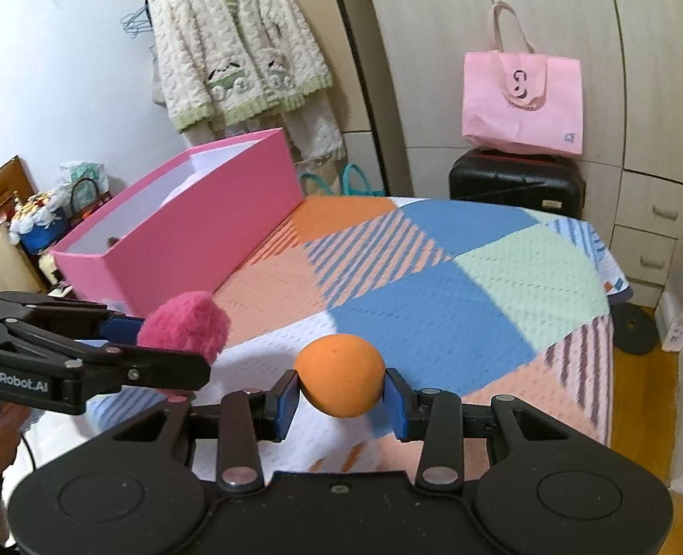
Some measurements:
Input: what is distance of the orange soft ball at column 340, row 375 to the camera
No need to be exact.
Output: roughly 12 centimetres
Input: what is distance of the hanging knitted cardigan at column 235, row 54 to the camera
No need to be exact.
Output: roughly 80 centimetres
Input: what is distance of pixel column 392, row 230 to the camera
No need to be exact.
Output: roughly 34 centimetres
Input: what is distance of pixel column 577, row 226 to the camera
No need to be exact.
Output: roughly 29 centimetres
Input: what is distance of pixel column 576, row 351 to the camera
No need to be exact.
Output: roughly 18 centimetres
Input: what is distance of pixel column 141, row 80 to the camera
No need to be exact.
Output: roughly 110 centimetres
